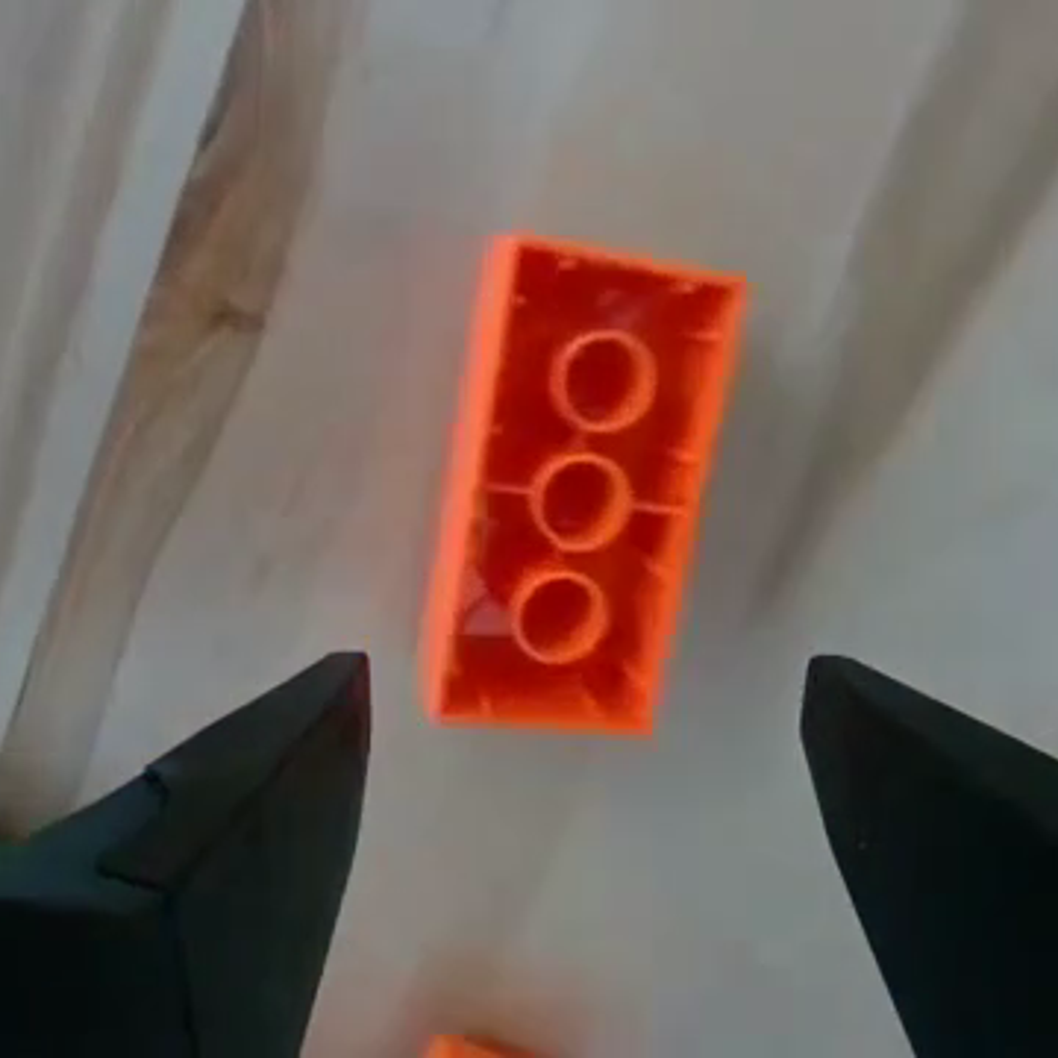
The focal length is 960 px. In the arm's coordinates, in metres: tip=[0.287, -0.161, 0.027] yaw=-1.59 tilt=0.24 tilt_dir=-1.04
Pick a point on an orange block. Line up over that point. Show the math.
Orange block: at (580, 492)
Where the gripper would land: (554, 634)
Error right in the image ≈ 0.005 m
Error up in the image ≈ 0.020 m
Image right, in the arm's axes = (cos(yaw), sin(yaw)) = (cos(-1.59), sin(-1.59)) = (-0.019, -1.000)
Image up, in the arm's axes = (-sin(yaw), cos(yaw)) = (1.000, -0.019)
Move = error right · image right + error up · image up = 0.005 · (-0.019, -1.000) + 0.020 · (1.000, -0.019) = (0.020, -0.005) m
New position = tip + move = (0.287, -0.161) + (0.020, -0.005) = (0.307, -0.166) m
Distance to move = √(0.020² + (-0.005)²) = 0.021 m
Lined up before the move (within 0.02 m)? 0.021 ≥ 0.02, so no
